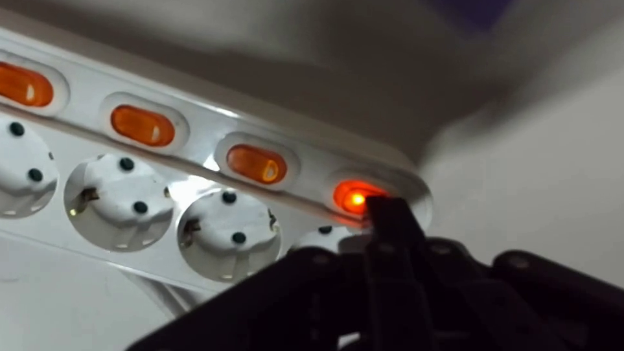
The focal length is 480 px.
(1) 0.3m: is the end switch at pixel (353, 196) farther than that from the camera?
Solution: no
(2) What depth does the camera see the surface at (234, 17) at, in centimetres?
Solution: Depth: 19.1cm.
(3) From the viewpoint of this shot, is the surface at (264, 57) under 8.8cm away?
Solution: no
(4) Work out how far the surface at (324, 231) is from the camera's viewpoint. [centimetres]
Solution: 19.3cm from the camera.
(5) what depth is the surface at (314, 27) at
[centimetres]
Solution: It's 19.4cm away.
